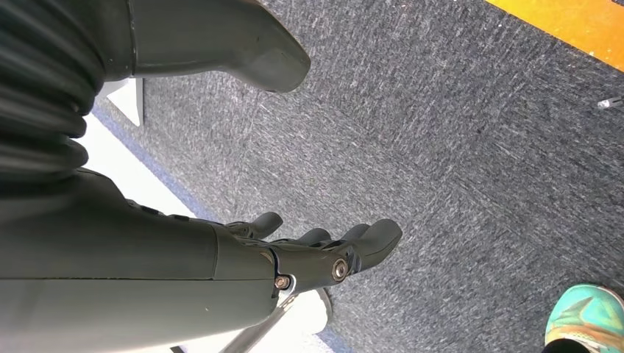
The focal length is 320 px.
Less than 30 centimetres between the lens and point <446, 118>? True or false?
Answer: False
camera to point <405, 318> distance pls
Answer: 95.8 centimetres
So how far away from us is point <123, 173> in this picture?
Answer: 146.7 centimetres
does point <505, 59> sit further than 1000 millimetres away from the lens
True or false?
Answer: False
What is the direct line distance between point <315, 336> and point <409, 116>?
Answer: 98.3 centimetres
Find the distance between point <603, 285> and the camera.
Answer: 61.8 centimetres
